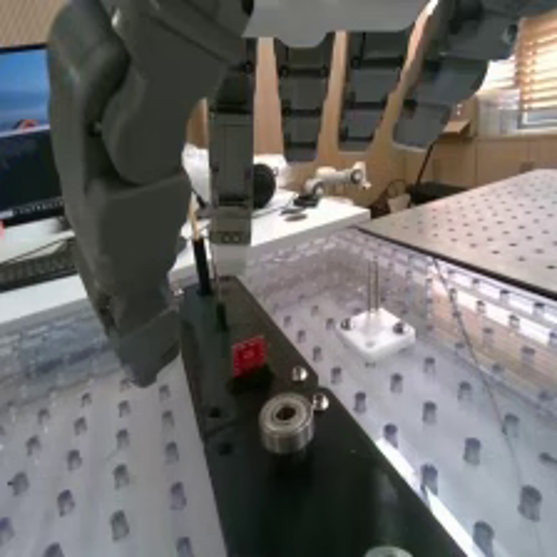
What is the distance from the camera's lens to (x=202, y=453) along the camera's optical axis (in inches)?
6.85

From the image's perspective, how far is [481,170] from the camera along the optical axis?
273.3cm

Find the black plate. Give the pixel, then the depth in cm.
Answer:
(312, 508), 12.9 cm

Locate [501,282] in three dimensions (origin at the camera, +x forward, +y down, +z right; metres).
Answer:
(0.288, 0.003, 0.186)

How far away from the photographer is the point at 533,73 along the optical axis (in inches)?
95.08

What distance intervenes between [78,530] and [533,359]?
0.244 m

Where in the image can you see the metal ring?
[287, 426]

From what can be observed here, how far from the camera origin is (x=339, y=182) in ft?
9.241

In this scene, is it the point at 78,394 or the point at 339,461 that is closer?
the point at 339,461

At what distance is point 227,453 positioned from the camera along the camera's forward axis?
0.533 ft

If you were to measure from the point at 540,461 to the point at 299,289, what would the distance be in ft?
0.689

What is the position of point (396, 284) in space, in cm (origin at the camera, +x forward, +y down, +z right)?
(30.3, 0.5, 10.2)

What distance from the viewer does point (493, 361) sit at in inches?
7.80

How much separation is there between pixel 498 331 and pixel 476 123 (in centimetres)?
301.9

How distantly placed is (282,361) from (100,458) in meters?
0.108

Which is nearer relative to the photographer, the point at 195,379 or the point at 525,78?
the point at 195,379

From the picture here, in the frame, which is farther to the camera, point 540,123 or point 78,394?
point 540,123

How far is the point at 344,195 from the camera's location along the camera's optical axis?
323.9 centimetres

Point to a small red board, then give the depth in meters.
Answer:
(252, 356), 0.197 meters

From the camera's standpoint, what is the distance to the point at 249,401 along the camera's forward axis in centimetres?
18.7
